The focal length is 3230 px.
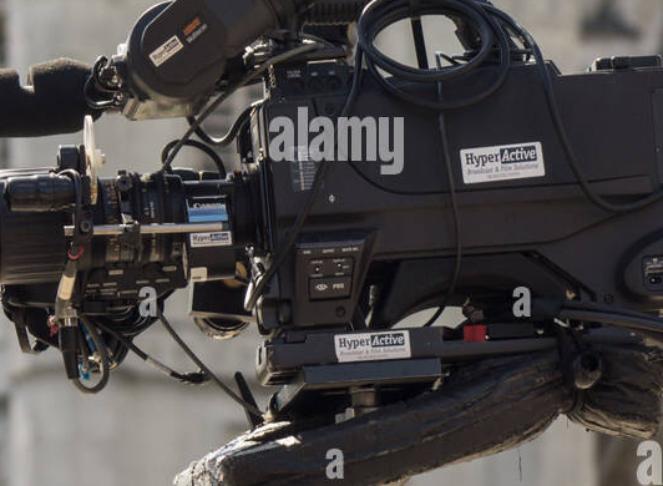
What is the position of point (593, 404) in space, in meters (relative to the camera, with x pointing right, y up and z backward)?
(0.47, -0.29, -5.75)

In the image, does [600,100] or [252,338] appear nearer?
[600,100]

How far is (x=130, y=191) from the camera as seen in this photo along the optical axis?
5.71 m

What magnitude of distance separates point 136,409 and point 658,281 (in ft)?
104

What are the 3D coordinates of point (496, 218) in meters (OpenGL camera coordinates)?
(0.29, 0.04, -5.70)

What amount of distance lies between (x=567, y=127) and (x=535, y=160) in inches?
3.4

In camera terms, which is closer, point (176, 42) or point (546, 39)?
point (176, 42)

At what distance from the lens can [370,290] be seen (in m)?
5.78

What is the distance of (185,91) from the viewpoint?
19.0 ft

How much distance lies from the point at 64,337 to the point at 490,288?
2.52ft

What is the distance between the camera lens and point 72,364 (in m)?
5.75

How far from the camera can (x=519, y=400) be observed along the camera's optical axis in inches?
223

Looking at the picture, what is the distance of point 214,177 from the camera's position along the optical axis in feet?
19.0

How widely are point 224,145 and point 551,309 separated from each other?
72cm

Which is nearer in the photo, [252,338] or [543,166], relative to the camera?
[543,166]

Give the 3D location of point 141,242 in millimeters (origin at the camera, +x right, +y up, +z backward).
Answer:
(-334, 1, -5689)

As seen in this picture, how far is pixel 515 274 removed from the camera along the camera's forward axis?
5766 mm

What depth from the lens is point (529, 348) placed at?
5.72 m

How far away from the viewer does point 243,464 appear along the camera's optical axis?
5.61 meters

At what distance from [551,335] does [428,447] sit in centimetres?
33

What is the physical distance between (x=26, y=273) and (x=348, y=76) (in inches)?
26.5
